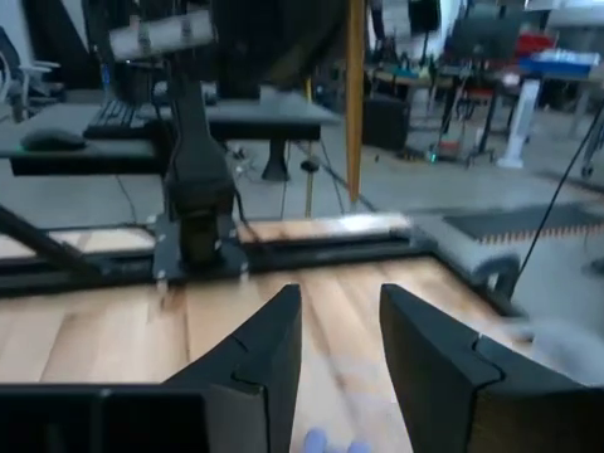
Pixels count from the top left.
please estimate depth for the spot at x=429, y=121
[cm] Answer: 475.6
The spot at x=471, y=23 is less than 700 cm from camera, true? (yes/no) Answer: Yes
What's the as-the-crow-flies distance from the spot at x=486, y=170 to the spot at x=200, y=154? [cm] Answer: 409.0
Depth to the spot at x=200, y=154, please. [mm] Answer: 493
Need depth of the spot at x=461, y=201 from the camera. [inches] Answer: 126.6
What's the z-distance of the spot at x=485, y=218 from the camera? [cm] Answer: 292.5
